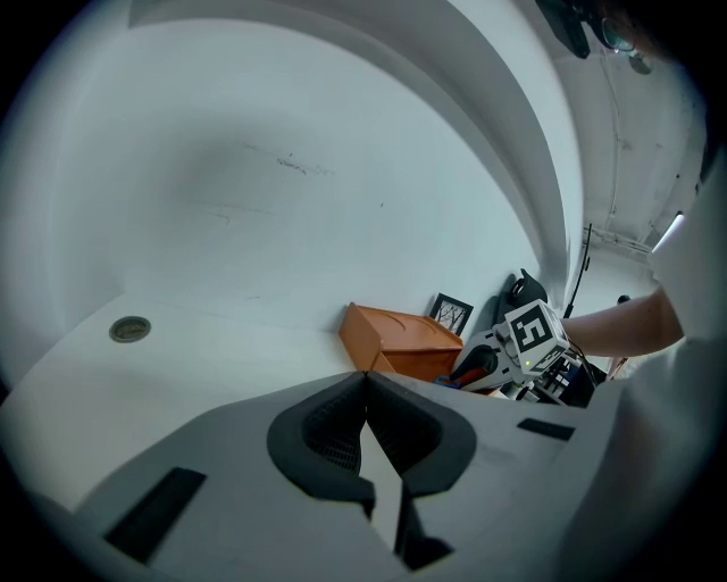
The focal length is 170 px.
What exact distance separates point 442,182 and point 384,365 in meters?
0.40

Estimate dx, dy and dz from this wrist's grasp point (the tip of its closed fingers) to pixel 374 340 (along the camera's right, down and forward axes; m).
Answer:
(0.007, 0.026, 0.154)

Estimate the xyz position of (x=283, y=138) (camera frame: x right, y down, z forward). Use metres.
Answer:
(-0.124, -0.232, 0.196)

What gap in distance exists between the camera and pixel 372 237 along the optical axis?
0.32m

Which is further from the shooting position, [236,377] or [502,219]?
[502,219]

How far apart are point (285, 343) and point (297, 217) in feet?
0.70

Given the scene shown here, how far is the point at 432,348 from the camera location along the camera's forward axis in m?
0.31

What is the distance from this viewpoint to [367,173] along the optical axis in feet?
0.89

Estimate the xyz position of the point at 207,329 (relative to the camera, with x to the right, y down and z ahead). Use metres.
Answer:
(-0.253, 0.063, 0.215)

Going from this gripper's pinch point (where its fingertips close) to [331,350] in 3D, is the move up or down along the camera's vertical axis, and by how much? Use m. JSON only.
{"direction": "down", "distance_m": 0.059}

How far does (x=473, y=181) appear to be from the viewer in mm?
374

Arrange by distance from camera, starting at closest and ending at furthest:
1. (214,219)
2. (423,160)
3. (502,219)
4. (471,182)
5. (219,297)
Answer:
(214,219) < (219,297) < (423,160) < (471,182) < (502,219)

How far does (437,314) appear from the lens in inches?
18.52

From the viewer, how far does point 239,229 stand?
223mm

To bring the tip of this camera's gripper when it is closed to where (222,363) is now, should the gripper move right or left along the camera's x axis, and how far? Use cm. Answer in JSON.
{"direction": "left", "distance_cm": 19.6}

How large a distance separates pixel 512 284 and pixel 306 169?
99.1 cm

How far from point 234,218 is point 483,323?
93.0cm

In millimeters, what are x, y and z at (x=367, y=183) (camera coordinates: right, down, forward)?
(5, -191, 279)

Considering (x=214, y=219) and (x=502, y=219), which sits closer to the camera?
(x=214, y=219)

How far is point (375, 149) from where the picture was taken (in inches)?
10.14

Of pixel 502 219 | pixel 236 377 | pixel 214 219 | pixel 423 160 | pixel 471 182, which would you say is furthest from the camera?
pixel 502 219

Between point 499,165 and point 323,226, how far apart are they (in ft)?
1.94

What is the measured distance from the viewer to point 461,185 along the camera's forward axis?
364 mm

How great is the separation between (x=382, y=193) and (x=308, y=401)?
0.33 metres

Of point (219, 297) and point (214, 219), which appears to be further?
point (219, 297)

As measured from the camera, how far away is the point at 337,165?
24.7 cm

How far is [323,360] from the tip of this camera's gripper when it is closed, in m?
0.19
